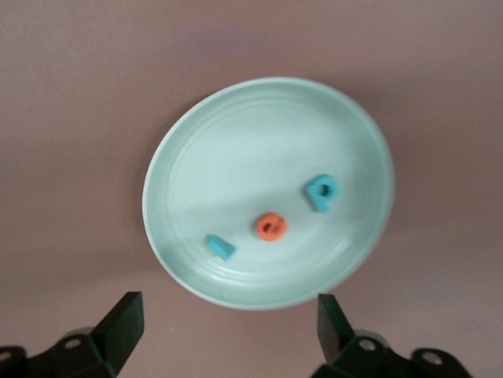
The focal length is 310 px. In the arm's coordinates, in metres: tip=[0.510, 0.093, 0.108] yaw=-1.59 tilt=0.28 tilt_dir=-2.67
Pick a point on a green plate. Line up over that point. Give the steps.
Green plate: at (196, 150)
Spot straight below the gripper: (222, 216)
Error right in the image ≈ -0.017 m
Error up in the image ≈ 0.060 m
Image right, in the arm's axes = (cos(yaw), sin(yaw)) = (cos(-1.59), sin(-1.59)) = (-0.019, -1.000)
Image up, in the arm's axes = (-sin(yaw), cos(yaw)) = (1.000, -0.019)
Move = error right × image right + error up × image up = -0.017 × (-0.019, -1.000) + 0.060 × (1.000, -0.019) = (0.060, 0.016) m
New position = tip + move = (0.510, 0.093) + (0.060, 0.016) = (0.570, 0.109) m
Length of the move = √(0.060² + 0.016²) = 0.062 m
Lined up before the move (within 0.02 m)? 0.062 ≥ 0.02, so no
